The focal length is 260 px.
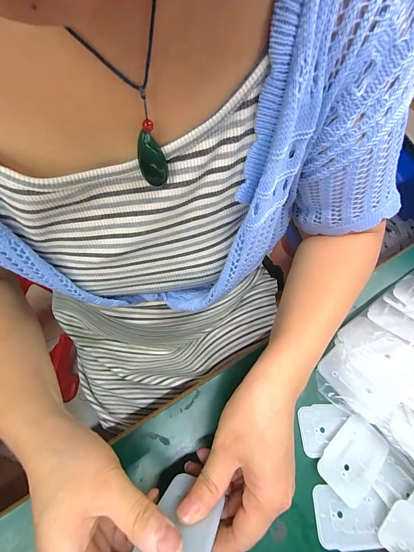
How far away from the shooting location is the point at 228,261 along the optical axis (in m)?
0.210

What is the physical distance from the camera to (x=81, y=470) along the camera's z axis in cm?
16.0

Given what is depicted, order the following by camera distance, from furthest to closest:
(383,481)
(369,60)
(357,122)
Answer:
(383,481), (357,122), (369,60)

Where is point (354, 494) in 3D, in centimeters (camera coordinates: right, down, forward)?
(13.2, 19.5, 23.0)

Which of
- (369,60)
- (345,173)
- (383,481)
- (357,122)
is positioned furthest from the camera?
(383,481)

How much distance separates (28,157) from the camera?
0.147 m

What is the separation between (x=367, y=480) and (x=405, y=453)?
0.042m

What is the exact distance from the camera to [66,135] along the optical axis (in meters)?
0.136

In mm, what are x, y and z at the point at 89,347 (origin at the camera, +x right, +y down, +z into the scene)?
(-201, 122, 440)

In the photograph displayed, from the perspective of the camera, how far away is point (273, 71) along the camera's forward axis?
0.134 metres

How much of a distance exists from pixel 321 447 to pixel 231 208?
240mm

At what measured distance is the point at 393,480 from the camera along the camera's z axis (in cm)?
23.9

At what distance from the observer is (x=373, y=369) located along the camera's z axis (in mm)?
255

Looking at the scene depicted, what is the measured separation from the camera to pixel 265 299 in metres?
0.444

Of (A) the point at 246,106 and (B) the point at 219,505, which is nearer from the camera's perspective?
(A) the point at 246,106

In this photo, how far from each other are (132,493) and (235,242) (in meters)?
0.179

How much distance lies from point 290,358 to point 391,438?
0.138 metres

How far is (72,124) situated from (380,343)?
310 mm

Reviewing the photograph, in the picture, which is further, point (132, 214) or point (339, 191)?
point (339, 191)

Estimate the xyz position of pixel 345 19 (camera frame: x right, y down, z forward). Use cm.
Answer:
(7.0, -13.0, 13.0)

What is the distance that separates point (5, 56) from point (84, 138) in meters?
0.042

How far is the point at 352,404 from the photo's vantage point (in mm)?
247

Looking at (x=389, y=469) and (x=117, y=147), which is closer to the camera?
(x=117, y=147)
